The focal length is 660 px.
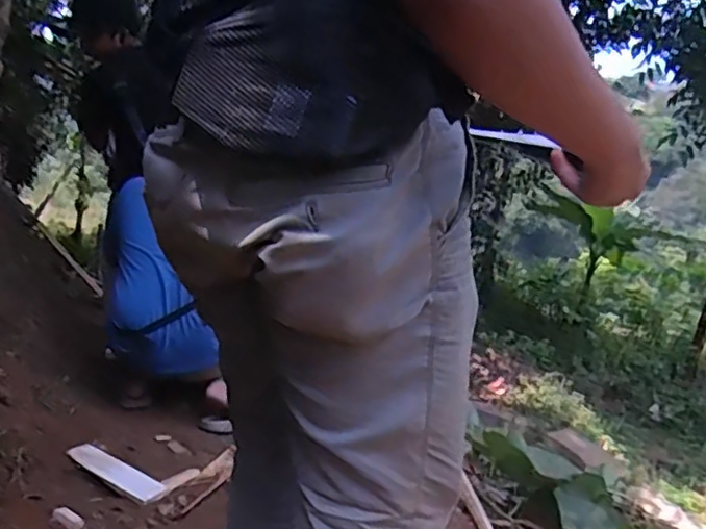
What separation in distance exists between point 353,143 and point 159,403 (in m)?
1.999

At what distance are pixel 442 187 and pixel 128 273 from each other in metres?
1.675

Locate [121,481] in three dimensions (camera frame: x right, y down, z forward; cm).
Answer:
(-59.6, 55.9, 169.0)

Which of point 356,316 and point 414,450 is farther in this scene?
point 414,450

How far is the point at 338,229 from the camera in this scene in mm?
566

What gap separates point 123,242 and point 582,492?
5.242 ft

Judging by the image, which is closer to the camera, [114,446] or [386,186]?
[386,186]

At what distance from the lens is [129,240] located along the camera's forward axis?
2.172 meters

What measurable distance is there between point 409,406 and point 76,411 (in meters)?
1.640

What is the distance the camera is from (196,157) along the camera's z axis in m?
0.613

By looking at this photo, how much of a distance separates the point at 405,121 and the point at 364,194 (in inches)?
3.19

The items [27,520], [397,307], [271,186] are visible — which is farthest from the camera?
[27,520]

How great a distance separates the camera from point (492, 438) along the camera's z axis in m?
2.028

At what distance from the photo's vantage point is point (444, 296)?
655mm

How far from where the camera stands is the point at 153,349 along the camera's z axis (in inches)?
82.23

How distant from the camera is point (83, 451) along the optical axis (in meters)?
1.788

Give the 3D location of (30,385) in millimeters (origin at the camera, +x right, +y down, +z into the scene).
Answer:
(-938, 353, 1911)

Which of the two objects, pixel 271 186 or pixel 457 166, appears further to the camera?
pixel 457 166

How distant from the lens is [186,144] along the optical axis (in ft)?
2.069

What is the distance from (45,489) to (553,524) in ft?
4.289

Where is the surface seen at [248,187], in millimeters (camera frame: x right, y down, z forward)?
(-91, -67, 571)

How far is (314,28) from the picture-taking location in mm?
541

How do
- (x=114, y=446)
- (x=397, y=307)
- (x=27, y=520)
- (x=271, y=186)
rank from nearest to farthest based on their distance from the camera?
(x=271, y=186) → (x=397, y=307) → (x=27, y=520) → (x=114, y=446)
